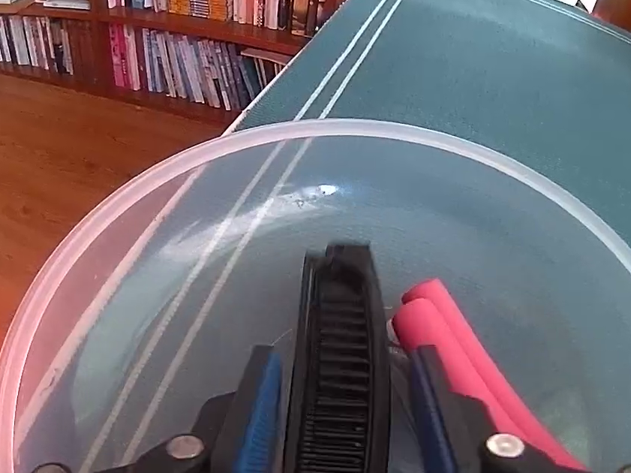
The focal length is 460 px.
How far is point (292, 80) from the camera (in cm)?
26.3
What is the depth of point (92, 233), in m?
0.133
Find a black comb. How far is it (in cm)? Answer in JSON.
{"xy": [337, 424], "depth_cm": 11.4}
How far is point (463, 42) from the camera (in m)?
0.330
